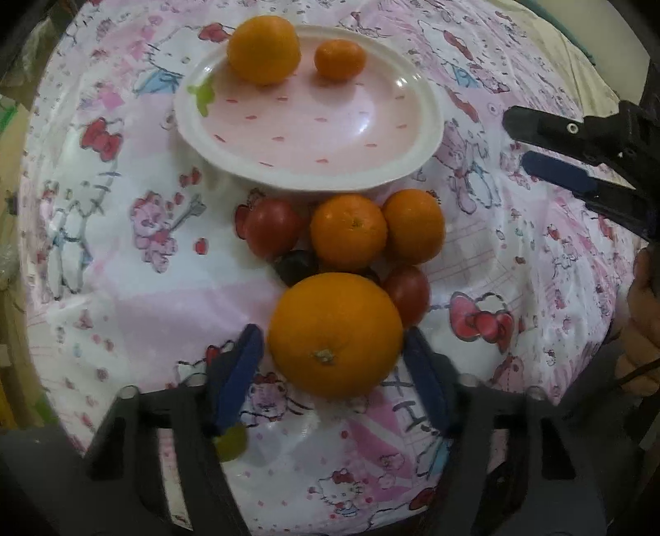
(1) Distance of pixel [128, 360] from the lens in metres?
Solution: 0.099
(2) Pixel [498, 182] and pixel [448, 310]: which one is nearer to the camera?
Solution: pixel [448, 310]
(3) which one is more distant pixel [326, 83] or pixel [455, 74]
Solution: pixel [455, 74]
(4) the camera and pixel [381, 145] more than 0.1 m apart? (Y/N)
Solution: Y
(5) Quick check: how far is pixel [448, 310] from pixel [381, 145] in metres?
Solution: 0.125
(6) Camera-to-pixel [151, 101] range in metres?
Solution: 0.126
